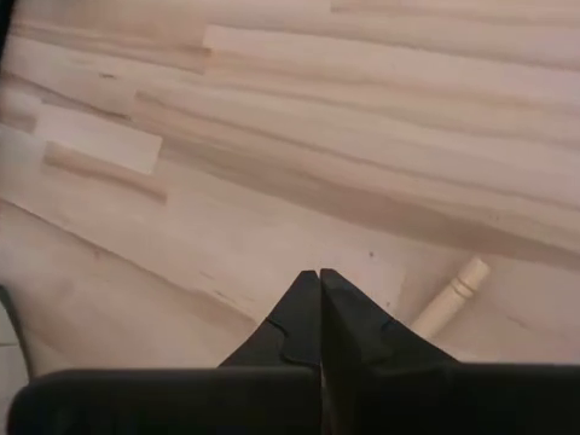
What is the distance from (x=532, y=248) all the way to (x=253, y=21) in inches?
11.86

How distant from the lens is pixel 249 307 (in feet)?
1.159

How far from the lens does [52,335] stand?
17.84 inches

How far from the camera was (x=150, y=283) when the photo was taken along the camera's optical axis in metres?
0.399

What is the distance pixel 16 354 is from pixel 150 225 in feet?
0.762

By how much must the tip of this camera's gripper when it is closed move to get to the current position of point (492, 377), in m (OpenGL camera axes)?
(0.011, 0.004, 0.073)

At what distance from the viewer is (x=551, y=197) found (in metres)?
0.267

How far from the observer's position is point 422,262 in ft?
0.977

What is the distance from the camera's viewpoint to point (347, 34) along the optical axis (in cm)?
32.8

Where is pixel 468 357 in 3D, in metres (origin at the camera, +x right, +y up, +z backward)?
(0.128, -0.100, -0.283)

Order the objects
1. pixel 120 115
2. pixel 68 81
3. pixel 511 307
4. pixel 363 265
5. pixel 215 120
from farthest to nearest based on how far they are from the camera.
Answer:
pixel 68 81 → pixel 120 115 → pixel 215 120 → pixel 363 265 → pixel 511 307

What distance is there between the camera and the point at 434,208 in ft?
0.971

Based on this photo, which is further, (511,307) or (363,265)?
(363,265)

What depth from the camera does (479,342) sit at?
0.920 feet

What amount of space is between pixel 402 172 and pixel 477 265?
3.42 inches

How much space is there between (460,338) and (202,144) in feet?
0.920

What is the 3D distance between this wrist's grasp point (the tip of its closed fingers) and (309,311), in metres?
0.031

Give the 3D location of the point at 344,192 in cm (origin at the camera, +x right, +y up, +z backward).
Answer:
(4.5, 2.0, -32.3)

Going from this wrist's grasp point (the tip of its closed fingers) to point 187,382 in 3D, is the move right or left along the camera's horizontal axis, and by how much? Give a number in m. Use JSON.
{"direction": "left", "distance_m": 0.017}

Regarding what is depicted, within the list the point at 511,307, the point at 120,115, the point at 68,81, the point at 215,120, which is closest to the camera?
the point at 511,307

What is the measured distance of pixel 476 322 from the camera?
282 mm

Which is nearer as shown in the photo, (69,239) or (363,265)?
(363,265)

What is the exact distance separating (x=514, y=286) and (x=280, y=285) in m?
0.178

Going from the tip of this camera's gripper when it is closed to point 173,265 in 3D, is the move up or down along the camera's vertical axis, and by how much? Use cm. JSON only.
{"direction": "down", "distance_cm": 2.9}

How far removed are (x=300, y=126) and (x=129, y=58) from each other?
0.731ft

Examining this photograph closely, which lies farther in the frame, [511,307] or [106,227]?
[106,227]

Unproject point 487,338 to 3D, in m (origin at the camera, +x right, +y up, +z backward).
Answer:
(0.140, -0.086, -0.278)
